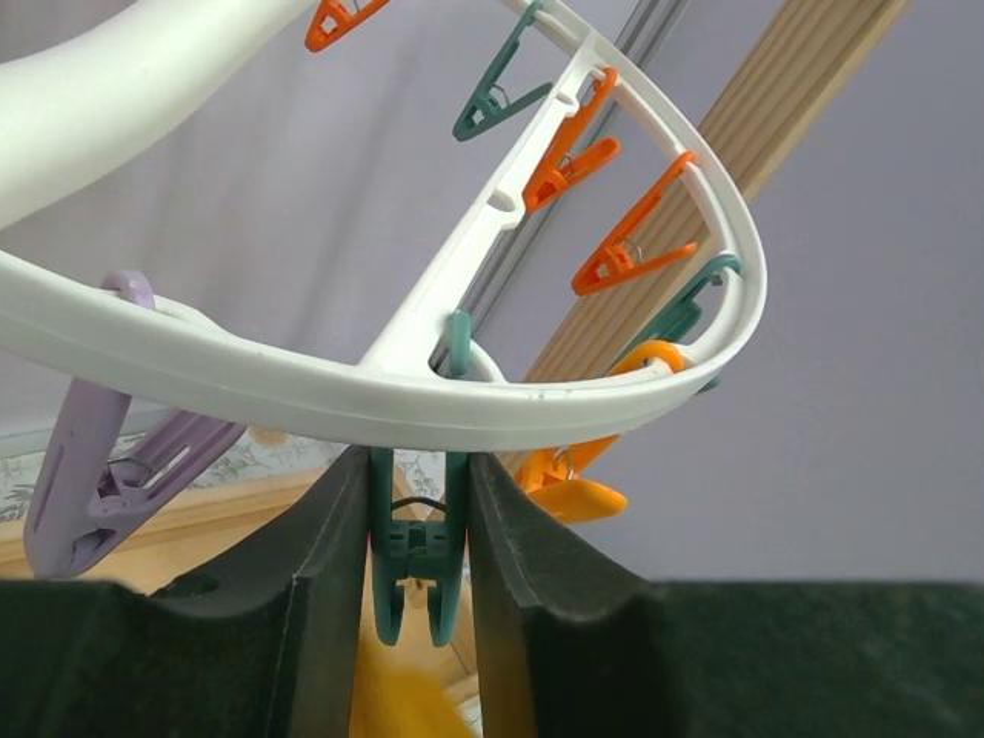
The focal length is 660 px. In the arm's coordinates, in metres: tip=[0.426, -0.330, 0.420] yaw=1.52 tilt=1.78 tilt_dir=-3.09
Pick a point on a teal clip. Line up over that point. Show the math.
Teal clip: at (415, 546)
Where the gripper would land: (421, 459)
Error right in the image ≈ 0.001 m
Error up in the image ≈ -0.019 m
Image right, in the arm's axes = (cos(yaw), sin(yaw)) = (cos(1.52), sin(1.52)) = (0.051, 0.999)
Image up, in the arm's axes = (-sin(yaw), cos(yaw)) = (-0.999, 0.051)
Move = error right × image right + error up × image up = 0.001 × (0.051, 0.999) + (-0.019) × (-0.999, 0.051) = (0.019, 0.000) m
Target = tip + move = (0.426, -0.330) + (0.019, 0.000) = (0.445, -0.330) m
Length of the move = √(0.019² + 0.000²) = 0.019 m
Lined up before moving (within 0.02 m)? 0.019 < 0.02, so yes
